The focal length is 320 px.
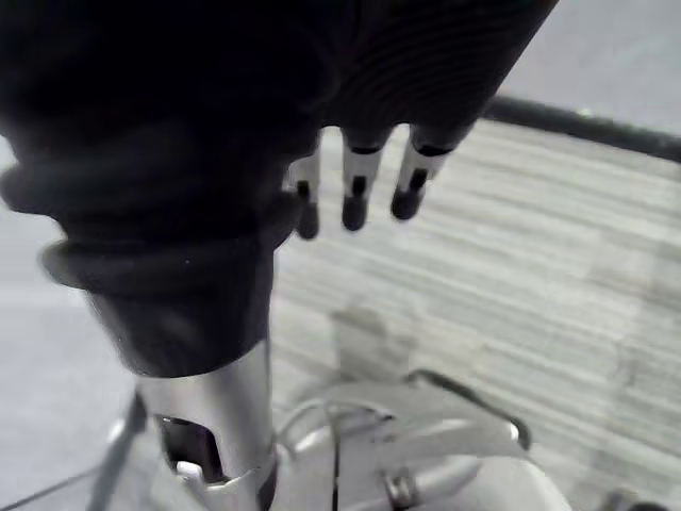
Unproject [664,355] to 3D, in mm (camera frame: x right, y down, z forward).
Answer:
(509, 133, 481)

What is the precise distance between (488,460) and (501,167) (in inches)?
21.28

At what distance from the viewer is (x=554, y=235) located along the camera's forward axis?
0.54 metres

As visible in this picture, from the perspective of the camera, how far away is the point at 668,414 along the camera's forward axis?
1.517ft

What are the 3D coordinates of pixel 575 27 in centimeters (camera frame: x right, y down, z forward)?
(29.6, -29.5, 38.3)

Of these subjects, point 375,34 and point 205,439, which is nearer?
point 375,34

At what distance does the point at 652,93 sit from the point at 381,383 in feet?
1.87

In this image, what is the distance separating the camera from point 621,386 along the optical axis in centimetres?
47.9

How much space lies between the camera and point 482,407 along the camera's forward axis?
1.639ft

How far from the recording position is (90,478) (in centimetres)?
56.1

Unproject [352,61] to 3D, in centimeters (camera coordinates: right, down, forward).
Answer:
(0.4, -3.7, 5.6)

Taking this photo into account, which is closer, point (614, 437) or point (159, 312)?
point (159, 312)

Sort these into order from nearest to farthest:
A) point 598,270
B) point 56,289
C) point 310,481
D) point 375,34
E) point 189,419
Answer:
point 375,34
point 189,419
point 310,481
point 56,289
point 598,270

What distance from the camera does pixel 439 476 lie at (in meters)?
0.16

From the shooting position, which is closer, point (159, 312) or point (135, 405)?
point (159, 312)

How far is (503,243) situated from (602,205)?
0.17 meters

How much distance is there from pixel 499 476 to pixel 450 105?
0.607ft

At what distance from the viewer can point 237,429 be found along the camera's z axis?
0.10 metres

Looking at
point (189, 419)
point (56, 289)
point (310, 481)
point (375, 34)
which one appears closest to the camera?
point (375, 34)

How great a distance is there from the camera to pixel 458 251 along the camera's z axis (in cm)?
56.0

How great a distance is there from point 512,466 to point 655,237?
0.57 m

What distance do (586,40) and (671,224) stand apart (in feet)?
1.11

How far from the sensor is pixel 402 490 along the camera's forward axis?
0.16 metres
